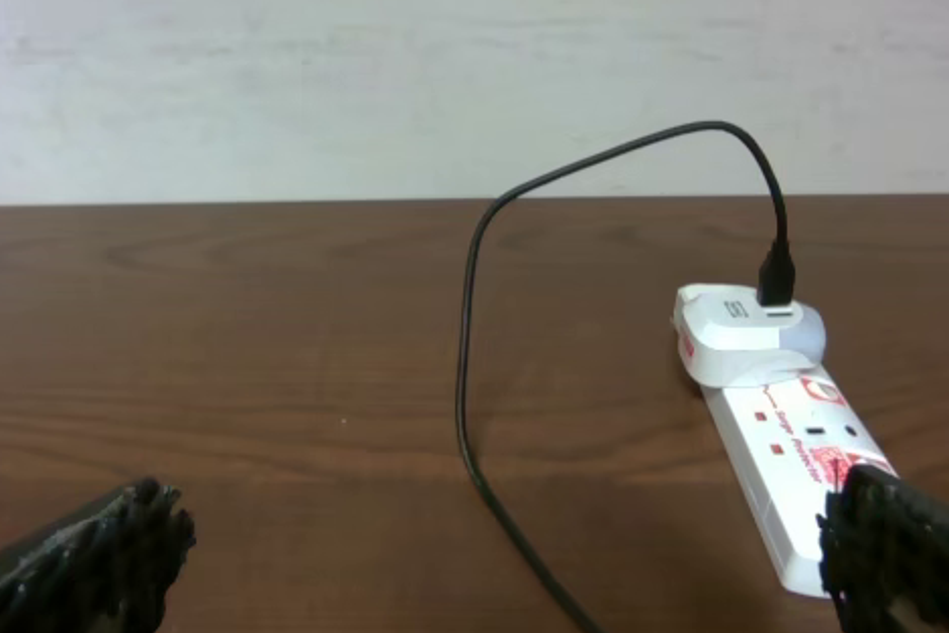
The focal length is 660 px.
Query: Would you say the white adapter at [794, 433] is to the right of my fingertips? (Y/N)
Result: Y
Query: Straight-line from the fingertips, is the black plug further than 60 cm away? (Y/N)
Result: N
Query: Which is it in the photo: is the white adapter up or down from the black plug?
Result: down
